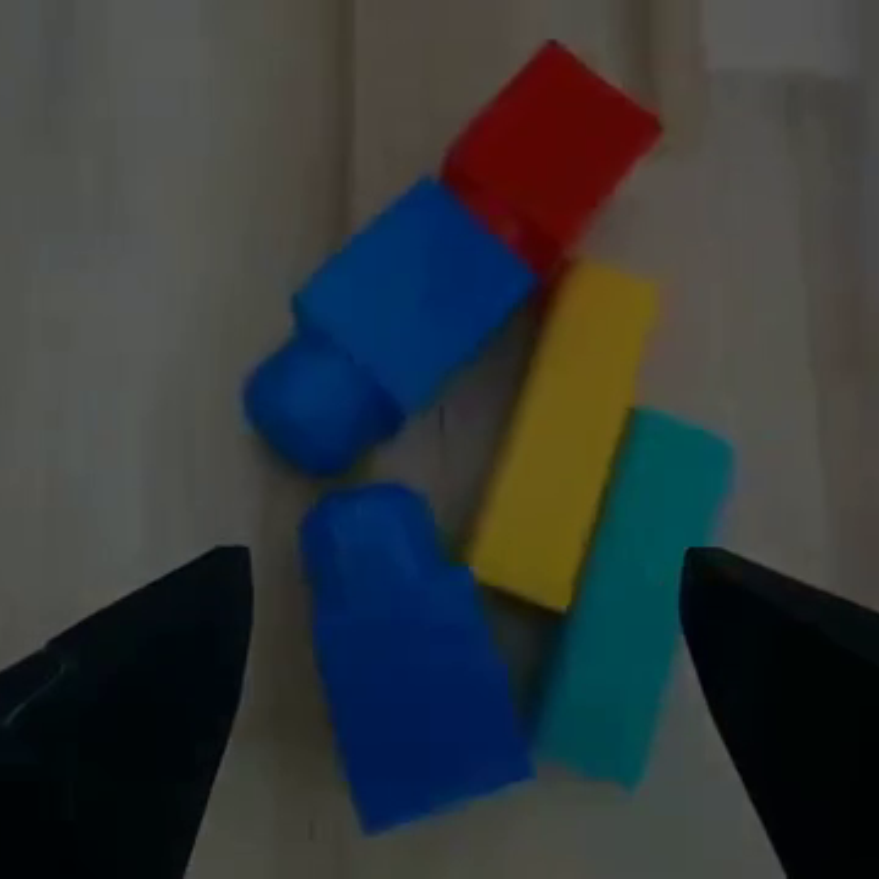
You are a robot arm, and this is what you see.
What two moves in the plane normal to the approach direction would put the TCP in line with the cyan block seen at (x=636, y=599)? Give it in inches. Answer: 1.5 in right and 1.2 in down to line up with the cyan block seen at (x=636, y=599).
What two moves in the plane normal to the approach direction would put the TCP in line with the red block seen at (x=553, y=135)? Give it in inches. Answer: 0.9 in right and 2.3 in up to line up with the red block seen at (x=553, y=135).
From where this photo was taken, how far away is the yellow block seen at (x=565, y=438)? Give it in inches. Answer: The yellow block seen at (x=565, y=438) sits about 6.5 in away.
Is the yellow block seen at (x=565, y=438) located at the right of the gripper, in this picture? (Y/N) Answer: Y.
Ignoring left-right and up-down, how far ahead of the fingers along the gripper's axis is the red block seen at (x=553, y=135)? Give it in inches. Answer: Approximately 3.2 in.
Project the fingertip-to-cyan block seen at (x=636, y=599) vector onto the approach axis: how long is it? Give it in inches. Answer: 1.8 in along the approach axis.
